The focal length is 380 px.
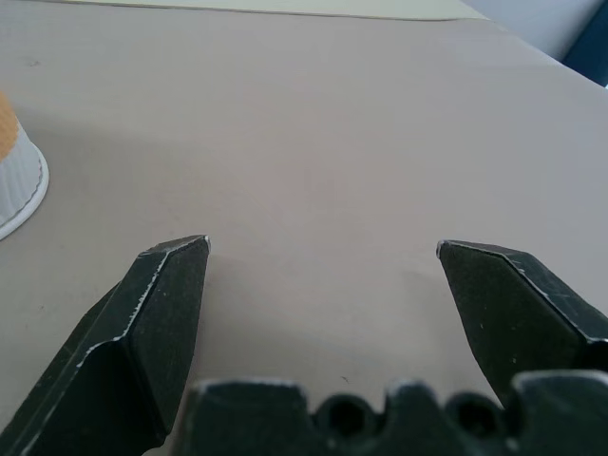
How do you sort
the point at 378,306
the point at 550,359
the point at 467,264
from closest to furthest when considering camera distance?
the point at 550,359, the point at 467,264, the point at 378,306

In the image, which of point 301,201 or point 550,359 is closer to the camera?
point 550,359

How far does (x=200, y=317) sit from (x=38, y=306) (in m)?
0.042

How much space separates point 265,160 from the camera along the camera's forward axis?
0.503ft

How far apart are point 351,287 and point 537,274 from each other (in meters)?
0.056

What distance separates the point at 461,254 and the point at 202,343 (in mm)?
68

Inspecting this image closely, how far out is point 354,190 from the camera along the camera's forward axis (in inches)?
5.92

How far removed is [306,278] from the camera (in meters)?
0.116

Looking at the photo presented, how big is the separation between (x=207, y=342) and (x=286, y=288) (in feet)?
0.093

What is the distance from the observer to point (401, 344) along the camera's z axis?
0.344ft

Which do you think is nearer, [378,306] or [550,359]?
[550,359]

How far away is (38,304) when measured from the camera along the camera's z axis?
0.317ft

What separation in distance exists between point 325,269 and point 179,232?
0.158ft

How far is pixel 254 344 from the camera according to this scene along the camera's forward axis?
98 mm

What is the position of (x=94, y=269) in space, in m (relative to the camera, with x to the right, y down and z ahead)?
(-0.059, 0.012, 0.107)

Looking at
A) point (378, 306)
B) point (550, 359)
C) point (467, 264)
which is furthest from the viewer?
point (378, 306)

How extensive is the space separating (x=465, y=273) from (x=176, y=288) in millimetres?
66

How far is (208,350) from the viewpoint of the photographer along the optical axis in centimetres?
9.2

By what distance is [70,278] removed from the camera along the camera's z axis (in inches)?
4.07

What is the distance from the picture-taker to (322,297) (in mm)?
113

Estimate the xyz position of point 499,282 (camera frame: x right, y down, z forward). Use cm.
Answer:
(4.0, 1.1, 7.6)

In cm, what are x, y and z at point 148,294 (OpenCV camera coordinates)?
(-2.6, 1.1, 6.4)

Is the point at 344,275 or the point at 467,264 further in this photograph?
the point at 344,275
